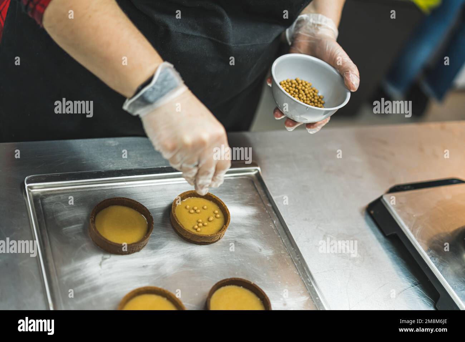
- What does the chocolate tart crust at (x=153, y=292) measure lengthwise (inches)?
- 2.8 inches
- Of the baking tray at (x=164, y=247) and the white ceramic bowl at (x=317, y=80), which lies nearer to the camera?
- The baking tray
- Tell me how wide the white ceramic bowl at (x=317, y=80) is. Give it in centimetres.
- 12.1 centimetres
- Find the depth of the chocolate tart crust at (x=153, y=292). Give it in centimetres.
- 78.8 centimetres
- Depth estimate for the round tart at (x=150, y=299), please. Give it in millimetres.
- 782 millimetres
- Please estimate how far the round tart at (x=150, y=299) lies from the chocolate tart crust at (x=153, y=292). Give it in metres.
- 0.010 metres
